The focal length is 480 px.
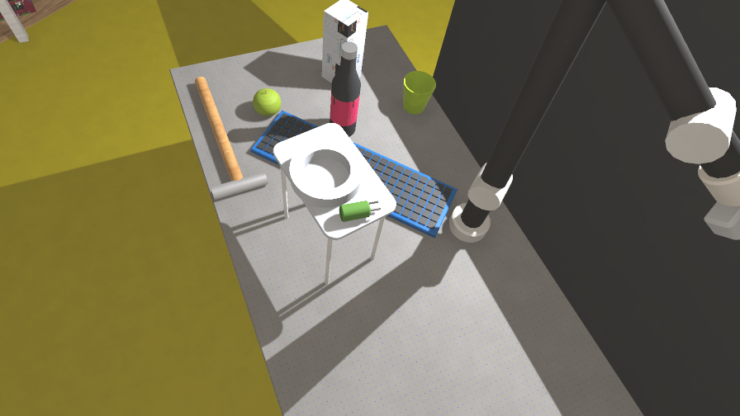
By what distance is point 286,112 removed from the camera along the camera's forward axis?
43.09 inches

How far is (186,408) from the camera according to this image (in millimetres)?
1357

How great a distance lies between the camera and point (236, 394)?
4.558 feet

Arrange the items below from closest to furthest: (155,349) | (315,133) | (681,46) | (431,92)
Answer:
(681,46) < (315,133) < (431,92) < (155,349)

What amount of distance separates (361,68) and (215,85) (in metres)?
0.35

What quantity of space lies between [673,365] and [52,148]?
201.4 centimetres

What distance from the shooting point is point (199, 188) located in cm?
173.1

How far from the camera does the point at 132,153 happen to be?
5.828 ft

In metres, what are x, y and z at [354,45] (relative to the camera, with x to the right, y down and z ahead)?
(-0.029, -0.308, 0.915)

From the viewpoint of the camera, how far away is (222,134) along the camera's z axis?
1030 mm

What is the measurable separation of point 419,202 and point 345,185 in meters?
0.30

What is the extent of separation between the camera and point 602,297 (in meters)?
1.17

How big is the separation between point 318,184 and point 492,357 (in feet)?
1.45

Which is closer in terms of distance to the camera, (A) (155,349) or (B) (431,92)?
(B) (431,92)

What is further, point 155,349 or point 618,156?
point 155,349

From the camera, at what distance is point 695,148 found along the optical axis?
1.794ft

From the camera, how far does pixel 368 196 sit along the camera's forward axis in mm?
764

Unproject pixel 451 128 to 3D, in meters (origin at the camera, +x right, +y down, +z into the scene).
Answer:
(0.193, -0.189, 1.143)

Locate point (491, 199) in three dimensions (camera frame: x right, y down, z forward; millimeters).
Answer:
(215, -15, 850)

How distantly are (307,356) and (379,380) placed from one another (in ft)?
0.43

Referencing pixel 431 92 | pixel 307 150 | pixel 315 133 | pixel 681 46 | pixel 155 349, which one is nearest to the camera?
pixel 681 46

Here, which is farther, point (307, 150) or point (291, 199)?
point (291, 199)

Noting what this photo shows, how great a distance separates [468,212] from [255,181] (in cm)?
43.0
